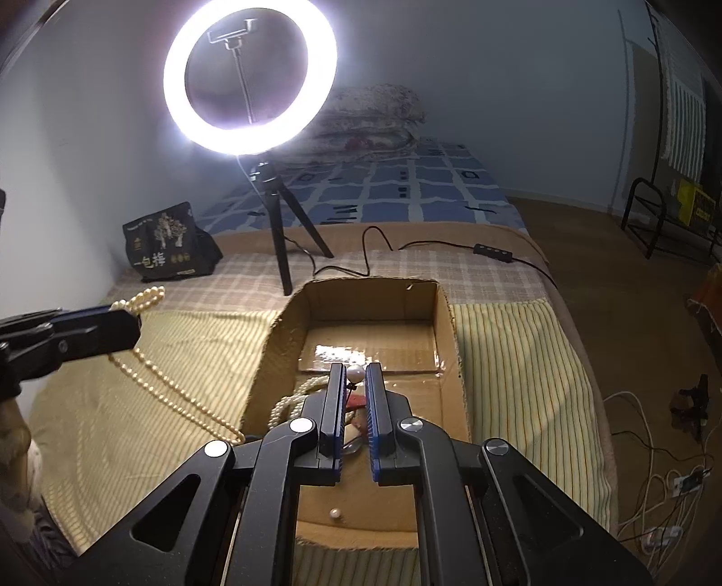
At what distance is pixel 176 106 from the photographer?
0.888 feet

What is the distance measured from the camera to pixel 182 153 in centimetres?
72.4

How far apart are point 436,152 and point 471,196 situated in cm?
56.7

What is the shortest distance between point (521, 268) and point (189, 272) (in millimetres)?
618

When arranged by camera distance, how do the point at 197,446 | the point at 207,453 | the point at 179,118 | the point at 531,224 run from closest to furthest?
the point at 207,453, the point at 197,446, the point at 179,118, the point at 531,224

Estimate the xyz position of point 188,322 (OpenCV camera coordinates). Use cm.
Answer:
(-27.2, 3.8, 39.6)

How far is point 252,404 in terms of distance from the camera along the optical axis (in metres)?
0.218

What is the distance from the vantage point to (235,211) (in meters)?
0.793

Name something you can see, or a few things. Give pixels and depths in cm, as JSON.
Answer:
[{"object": "box", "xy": [445, 325], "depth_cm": 27.0}]

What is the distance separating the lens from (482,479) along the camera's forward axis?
6.1 cm

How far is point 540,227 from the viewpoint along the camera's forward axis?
1.145 m

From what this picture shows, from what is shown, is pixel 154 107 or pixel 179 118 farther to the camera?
pixel 154 107

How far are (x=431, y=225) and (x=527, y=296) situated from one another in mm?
252

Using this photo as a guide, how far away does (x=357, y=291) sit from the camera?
0.325 meters

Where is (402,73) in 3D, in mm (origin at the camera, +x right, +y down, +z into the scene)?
(249, -1191, 1090)

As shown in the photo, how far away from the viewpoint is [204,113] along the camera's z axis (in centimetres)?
28.8

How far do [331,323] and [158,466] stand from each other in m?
0.288

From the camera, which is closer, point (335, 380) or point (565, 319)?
point (335, 380)
